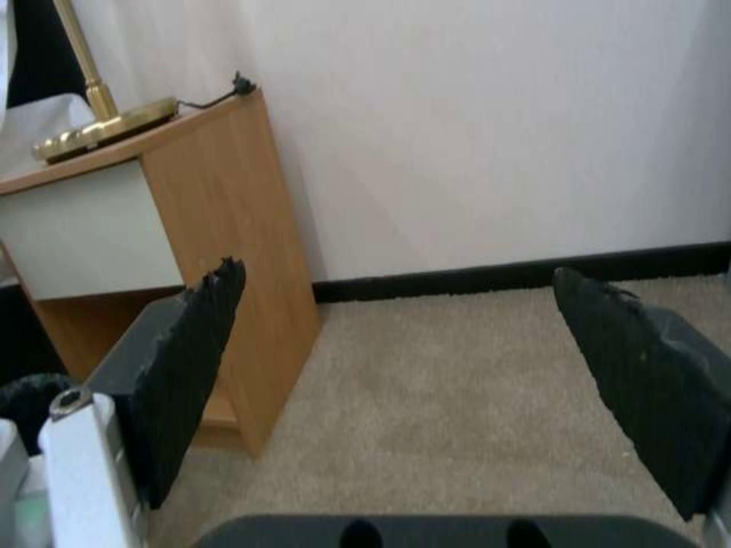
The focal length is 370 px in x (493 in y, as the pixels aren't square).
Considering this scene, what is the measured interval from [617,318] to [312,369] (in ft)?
2.43

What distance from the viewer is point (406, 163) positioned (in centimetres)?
78.2

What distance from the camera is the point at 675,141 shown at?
62.8cm

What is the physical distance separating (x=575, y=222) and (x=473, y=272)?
0.21 meters

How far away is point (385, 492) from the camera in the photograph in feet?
1.80

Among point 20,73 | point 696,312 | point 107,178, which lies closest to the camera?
point 107,178

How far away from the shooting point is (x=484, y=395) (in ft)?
2.06

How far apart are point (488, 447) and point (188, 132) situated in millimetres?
575

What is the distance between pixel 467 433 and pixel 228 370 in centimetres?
39.1

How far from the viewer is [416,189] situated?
0.80 metres

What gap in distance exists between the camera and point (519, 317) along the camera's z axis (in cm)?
75.0

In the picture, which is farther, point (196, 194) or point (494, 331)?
point (494, 331)

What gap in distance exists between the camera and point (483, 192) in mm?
760

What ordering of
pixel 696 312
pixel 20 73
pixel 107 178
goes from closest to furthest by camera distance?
pixel 107 178, pixel 696 312, pixel 20 73

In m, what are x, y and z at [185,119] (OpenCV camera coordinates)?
(-0.277, -0.178, 0.564)

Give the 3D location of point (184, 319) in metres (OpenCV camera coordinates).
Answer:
(-0.044, 0.008, 0.089)

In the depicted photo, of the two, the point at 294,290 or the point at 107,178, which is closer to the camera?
the point at 107,178

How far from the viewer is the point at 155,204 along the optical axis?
500 millimetres

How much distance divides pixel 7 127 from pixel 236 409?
0.63 metres

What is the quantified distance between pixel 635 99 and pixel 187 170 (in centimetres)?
73.3

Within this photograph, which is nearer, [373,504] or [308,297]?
[373,504]

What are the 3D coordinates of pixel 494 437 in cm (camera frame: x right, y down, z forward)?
(19.6, 18.8, 56.6)

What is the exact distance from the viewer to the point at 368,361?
0.77 meters
